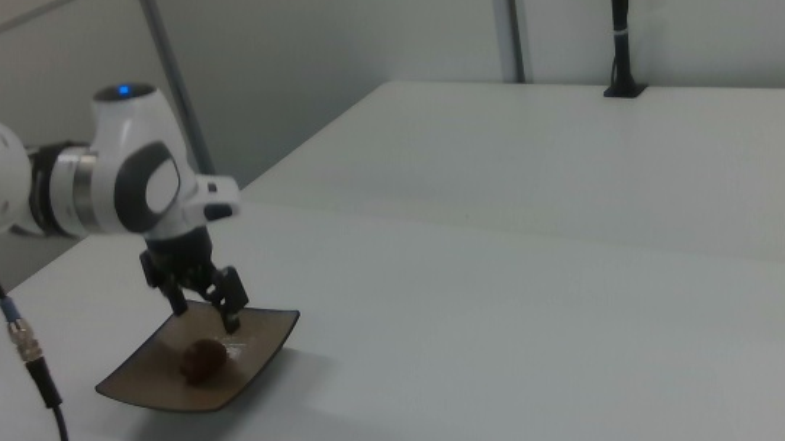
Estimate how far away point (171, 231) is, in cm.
104.9
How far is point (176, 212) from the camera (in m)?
1.038
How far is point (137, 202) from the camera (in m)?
0.923
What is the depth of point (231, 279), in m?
1.110
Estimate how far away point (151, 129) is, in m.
0.968
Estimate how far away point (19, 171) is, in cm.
72.2
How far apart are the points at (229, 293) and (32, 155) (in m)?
0.285
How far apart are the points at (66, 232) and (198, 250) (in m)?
0.175
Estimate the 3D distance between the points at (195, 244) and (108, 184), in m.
0.189
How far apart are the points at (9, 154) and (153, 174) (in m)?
0.229
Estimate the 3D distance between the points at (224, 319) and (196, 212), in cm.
16.5
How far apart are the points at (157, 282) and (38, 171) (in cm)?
28.4
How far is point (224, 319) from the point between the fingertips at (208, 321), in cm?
5.6
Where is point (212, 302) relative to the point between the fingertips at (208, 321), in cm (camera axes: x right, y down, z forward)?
2.2, -2.8, -6.0
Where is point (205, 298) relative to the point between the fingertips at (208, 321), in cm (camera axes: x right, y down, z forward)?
1.4, -3.3, -6.6
